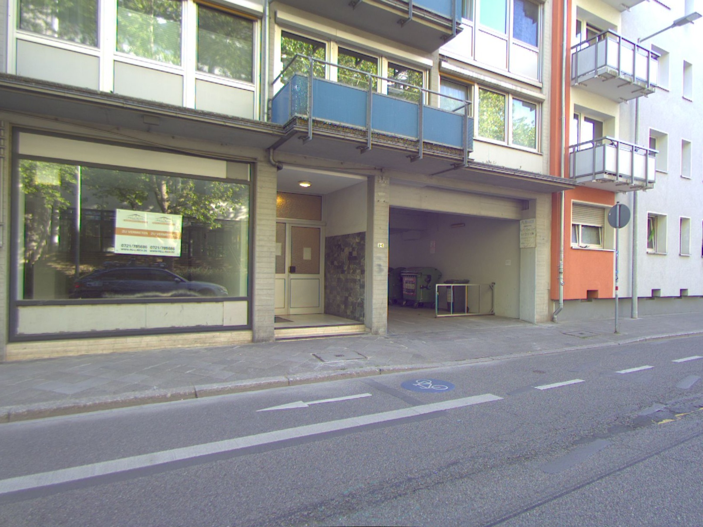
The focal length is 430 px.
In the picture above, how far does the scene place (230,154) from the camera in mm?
8149

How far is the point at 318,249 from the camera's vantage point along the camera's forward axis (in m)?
11.6

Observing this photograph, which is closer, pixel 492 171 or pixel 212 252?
pixel 492 171

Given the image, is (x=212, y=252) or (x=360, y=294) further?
(x=212, y=252)

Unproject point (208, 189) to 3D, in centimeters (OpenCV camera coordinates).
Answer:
(-302, -151, 935)

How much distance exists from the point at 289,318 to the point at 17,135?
5601mm

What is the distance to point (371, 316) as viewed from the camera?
9430 millimetres

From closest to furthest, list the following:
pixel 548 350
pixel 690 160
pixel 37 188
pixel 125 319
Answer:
pixel 125 319 < pixel 548 350 < pixel 37 188 < pixel 690 160

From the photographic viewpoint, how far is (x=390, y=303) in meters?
15.9

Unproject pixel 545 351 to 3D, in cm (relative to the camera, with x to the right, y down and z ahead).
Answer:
(381, 166, 831)

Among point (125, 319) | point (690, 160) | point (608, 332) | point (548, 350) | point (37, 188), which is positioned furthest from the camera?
point (690, 160)

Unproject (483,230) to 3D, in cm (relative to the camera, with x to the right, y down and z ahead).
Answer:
(427, -102, 1378)

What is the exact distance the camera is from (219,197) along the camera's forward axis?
34.0ft

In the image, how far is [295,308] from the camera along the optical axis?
11283mm

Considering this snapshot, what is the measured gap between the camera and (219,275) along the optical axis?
10416mm

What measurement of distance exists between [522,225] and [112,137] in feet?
33.2

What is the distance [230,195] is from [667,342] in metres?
10.0

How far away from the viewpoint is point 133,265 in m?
19.9

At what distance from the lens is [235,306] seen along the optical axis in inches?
322

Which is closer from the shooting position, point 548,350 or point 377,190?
point 548,350

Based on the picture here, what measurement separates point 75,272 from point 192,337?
13434 mm

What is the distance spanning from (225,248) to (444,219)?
8504mm

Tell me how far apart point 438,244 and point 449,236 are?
663 mm
